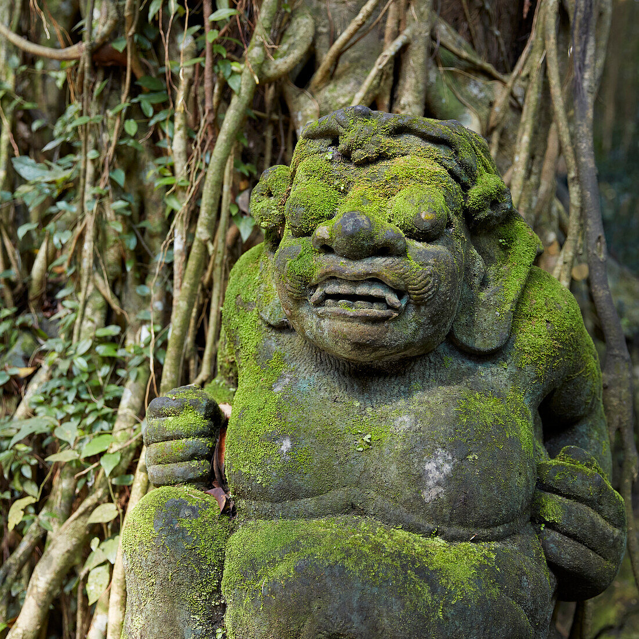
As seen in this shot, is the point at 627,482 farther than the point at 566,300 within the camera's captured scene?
Yes

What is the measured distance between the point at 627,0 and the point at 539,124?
5.83m

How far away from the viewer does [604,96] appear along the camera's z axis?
24.1ft

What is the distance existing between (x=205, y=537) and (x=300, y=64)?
6.78ft

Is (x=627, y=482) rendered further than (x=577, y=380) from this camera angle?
Yes

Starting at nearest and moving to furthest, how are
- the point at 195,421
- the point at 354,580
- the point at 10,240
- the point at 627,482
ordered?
the point at 354,580
the point at 195,421
the point at 627,482
the point at 10,240

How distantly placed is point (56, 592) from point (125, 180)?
1.80m

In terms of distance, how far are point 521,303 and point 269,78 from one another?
4.92ft

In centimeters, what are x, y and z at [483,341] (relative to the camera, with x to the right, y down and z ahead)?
(42, 6, 162)

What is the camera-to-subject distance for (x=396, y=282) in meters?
1.41

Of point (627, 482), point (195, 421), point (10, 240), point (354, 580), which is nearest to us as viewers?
point (354, 580)

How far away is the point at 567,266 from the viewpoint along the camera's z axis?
2.68m

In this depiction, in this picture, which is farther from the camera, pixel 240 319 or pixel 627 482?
pixel 627 482

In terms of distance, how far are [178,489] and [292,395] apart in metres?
0.39

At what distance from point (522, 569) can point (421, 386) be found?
48cm

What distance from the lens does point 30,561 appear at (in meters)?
2.75

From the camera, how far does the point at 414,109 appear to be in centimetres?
258

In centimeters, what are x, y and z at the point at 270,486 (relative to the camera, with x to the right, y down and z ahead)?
(-12, 41, 154)

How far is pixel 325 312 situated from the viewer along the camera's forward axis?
4.78 ft

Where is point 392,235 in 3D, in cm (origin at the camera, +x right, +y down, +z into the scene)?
(16, -19, 141)

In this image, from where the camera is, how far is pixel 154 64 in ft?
9.56

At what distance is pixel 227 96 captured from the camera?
278 cm

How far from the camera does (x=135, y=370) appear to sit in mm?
2648
